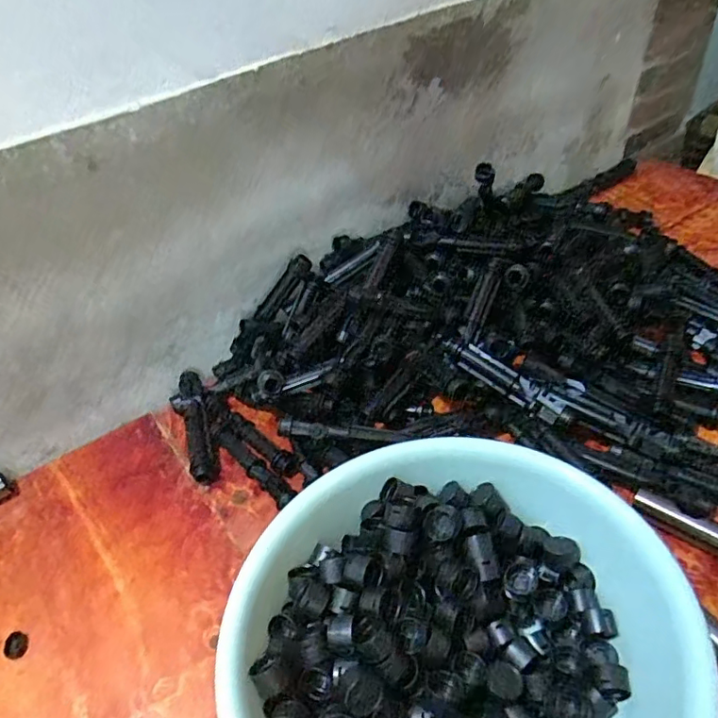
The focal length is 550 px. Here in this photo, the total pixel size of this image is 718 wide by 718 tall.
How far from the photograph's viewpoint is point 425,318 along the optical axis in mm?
597

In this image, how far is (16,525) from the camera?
55.2 cm

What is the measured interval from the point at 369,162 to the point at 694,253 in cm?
43.7

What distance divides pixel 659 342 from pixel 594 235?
0.196m

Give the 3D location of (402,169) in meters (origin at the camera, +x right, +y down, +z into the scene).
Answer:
(0.056, -0.228, 0.714)

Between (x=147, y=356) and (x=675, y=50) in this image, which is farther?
(x=675, y=50)

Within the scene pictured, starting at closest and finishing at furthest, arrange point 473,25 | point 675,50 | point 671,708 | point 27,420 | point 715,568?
point 671,708, point 715,568, point 27,420, point 473,25, point 675,50

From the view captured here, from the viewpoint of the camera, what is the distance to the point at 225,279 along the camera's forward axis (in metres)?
0.632

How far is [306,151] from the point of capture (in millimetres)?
620

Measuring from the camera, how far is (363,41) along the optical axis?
1.969 feet

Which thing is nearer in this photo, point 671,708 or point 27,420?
point 671,708

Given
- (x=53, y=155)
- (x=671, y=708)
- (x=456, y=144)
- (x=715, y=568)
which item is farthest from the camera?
(x=456, y=144)

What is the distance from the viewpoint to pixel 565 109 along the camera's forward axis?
778 millimetres

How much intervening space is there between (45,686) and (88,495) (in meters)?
0.189

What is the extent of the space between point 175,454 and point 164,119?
0.321 m

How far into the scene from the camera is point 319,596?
0.378 meters

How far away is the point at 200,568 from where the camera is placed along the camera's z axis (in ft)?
1.612

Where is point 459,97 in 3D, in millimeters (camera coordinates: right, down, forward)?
(124, -310, 709)

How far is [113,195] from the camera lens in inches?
20.98

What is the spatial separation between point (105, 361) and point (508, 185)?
0.578m

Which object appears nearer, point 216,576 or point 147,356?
point 216,576

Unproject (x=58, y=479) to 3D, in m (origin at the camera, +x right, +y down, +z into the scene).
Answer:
(-0.316, 0.131, 0.593)

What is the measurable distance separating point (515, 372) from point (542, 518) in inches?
6.28
